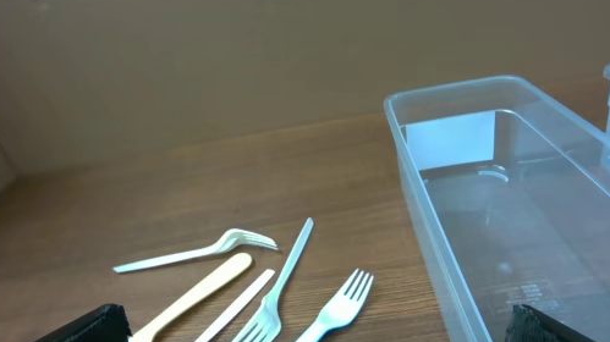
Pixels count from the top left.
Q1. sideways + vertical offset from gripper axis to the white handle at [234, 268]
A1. Left by 7.9 centimetres, down by 15.7 centimetres.

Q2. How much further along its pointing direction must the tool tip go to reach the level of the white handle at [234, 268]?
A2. 22.3 centimetres.

